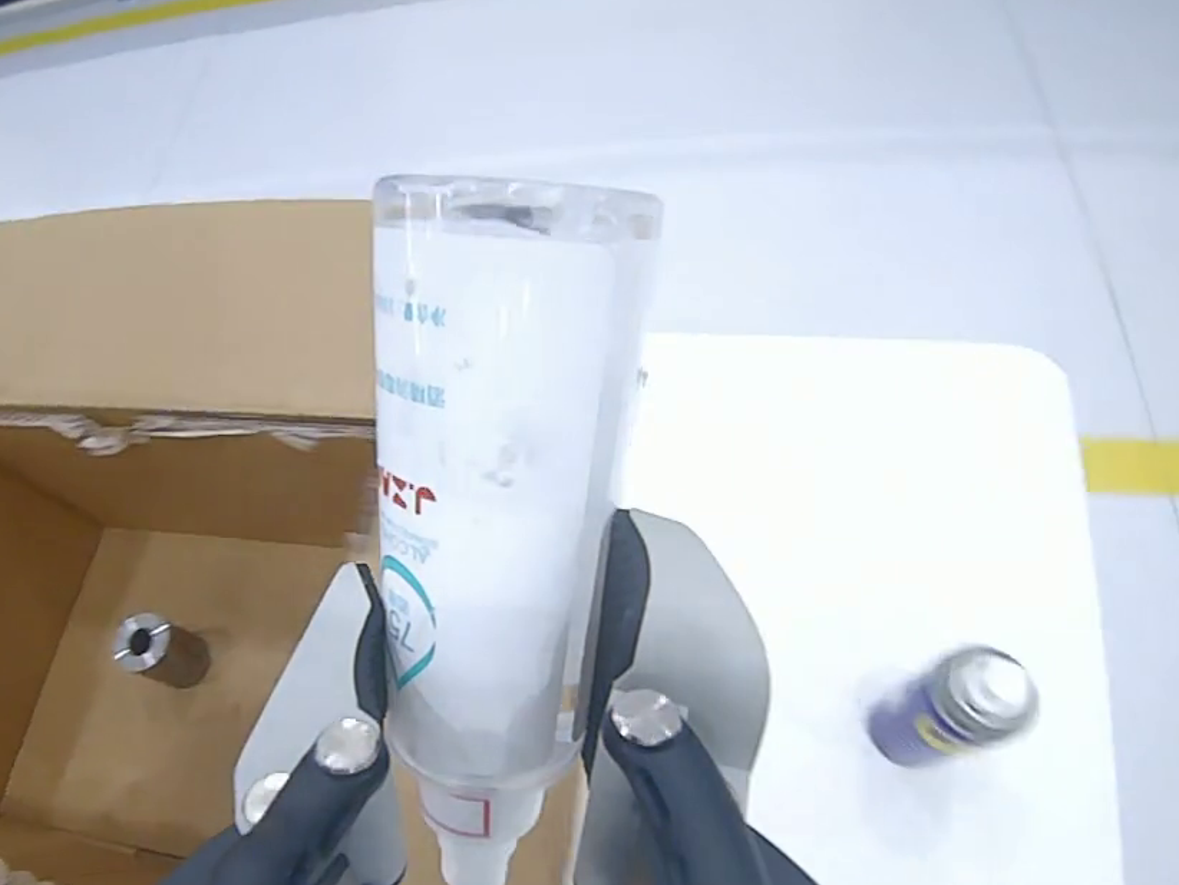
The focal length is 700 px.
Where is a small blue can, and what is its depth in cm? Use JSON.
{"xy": [953, 707], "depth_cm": 28.5}
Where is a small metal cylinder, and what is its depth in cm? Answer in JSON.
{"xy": [155, 647], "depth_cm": 41.3}
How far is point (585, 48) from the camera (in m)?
1.635
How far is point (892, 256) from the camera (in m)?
1.268
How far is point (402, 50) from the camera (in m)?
1.743
